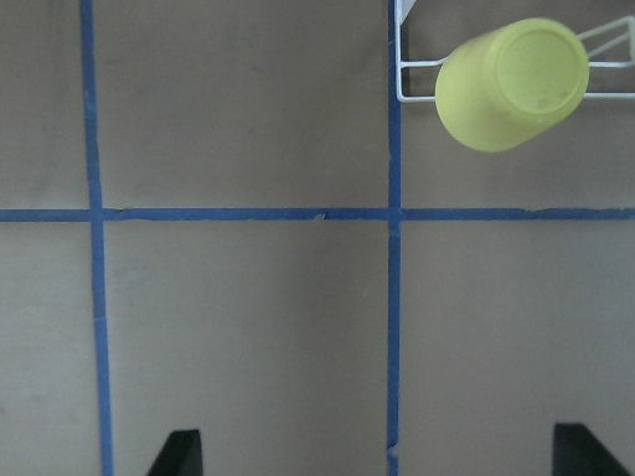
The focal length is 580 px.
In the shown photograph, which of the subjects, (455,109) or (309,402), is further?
(309,402)

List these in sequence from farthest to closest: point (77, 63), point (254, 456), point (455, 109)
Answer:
point (254, 456) → point (77, 63) → point (455, 109)

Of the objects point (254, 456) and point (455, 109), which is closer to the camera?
point (455, 109)

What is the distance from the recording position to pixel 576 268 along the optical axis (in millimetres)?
469

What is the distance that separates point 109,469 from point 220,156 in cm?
27.7

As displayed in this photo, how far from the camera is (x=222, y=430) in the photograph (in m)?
0.48

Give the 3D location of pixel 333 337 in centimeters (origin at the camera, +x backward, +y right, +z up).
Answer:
(-47.6, 1.3, -8.2)

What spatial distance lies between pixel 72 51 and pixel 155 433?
314mm

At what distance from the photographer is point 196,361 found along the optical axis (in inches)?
18.81

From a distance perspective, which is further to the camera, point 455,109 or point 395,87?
point 395,87

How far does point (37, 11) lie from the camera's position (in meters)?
0.45

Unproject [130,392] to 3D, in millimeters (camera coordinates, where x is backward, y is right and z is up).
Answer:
(-481, -154, -127)

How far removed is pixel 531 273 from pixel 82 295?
0.37 m

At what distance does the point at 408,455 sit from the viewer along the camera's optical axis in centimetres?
48.7

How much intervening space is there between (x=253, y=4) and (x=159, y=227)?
190 mm

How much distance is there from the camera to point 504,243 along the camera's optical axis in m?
0.47

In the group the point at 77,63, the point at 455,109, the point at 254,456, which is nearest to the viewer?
the point at 455,109

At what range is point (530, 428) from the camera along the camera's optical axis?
19.09 inches

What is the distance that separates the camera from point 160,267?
469 millimetres

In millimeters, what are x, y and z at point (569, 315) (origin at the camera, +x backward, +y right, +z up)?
(-474, 209, -64)

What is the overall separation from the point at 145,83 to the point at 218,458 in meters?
0.31

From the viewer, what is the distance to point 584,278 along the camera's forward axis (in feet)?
1.54

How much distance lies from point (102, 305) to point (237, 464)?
0.17 m
